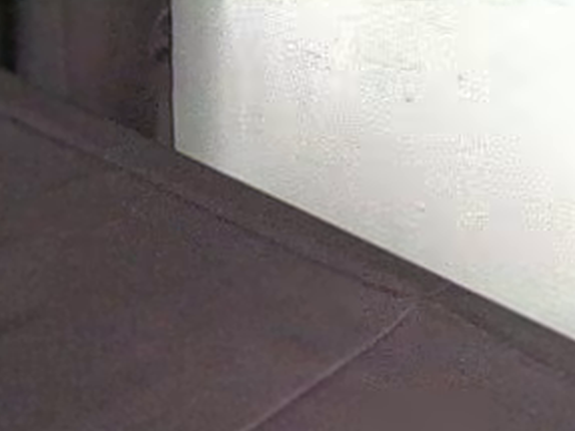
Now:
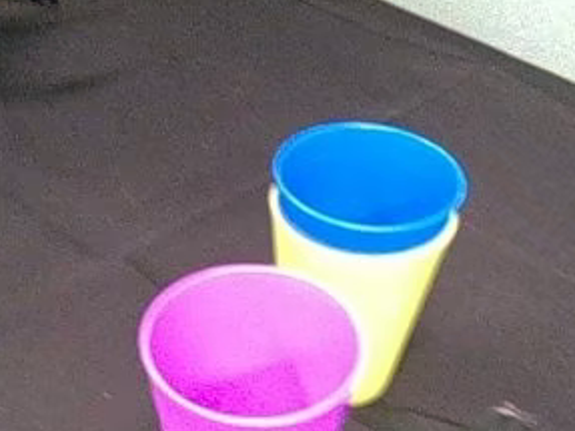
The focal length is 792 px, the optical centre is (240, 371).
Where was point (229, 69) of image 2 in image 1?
[133, 316]
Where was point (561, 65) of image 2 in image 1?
[503, 253]
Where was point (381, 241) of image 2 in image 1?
out of view
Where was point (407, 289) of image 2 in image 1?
out of view
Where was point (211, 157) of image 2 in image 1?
out of view
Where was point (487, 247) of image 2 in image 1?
out of view
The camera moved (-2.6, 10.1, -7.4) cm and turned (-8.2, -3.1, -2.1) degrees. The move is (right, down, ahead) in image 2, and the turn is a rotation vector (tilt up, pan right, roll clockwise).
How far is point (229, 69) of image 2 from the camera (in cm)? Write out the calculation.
Same point in image 1: (133, 316)
Lens distortion: small
Without the rotation = (133, 316) rotated by (8.2, 3.1, 2.1) degrees = (179, 198)
Parallax in y = 198 - 69 = 129 px
Pixels from centre = 198 - 371 = -173 px
Depth = (focal length * move down - pixels from centre * move ahead) / parallax = (792 * 10.1 - (-173) * (-7.4)) / 129 = (7999.2 - 1280.2) / 129 = 6719 / 129 = 52.1 cm
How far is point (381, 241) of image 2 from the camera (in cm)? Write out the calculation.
Same point in image 1: out of view, so can't triangulate
Depth by eye ≈ 24.9 cm
